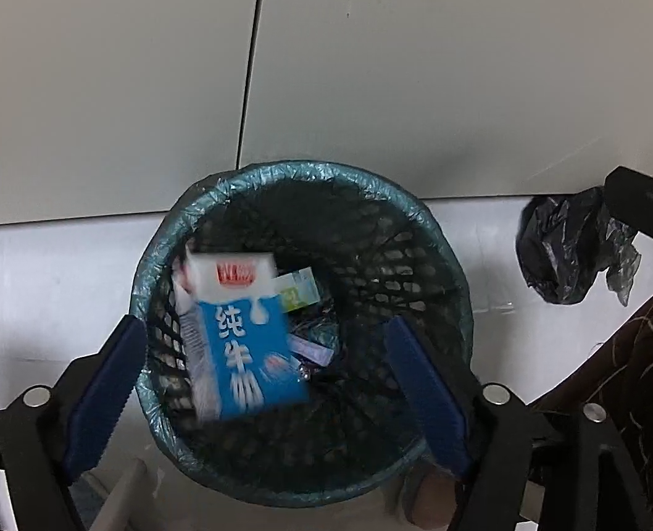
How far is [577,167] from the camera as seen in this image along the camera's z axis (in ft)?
1.406

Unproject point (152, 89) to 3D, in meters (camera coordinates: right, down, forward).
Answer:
(-0.095, -0.098, 0.179)

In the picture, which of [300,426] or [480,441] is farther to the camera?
[300,426]

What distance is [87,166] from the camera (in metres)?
0.252

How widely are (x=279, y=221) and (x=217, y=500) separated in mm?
439

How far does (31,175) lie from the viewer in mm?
242

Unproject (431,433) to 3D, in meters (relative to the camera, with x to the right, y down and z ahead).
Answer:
(0.027, 0.041, 0.085)

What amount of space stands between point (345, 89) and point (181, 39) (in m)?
0.105

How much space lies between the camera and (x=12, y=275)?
423mm

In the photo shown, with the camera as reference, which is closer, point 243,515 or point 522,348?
point 243,515

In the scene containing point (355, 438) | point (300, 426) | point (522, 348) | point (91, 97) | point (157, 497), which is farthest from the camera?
point (522, 348)

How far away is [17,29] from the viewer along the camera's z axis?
0.330 ft

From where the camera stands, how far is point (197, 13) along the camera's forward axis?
13.1 centimetres

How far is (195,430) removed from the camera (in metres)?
0.275

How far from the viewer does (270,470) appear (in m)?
0.283

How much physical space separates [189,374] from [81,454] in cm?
27.4

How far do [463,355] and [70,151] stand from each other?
356 millimetres

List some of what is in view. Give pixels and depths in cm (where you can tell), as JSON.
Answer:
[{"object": "teal plastic bag", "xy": [449, 265], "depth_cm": 31.9}, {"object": "red logo", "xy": [237, 273]}]
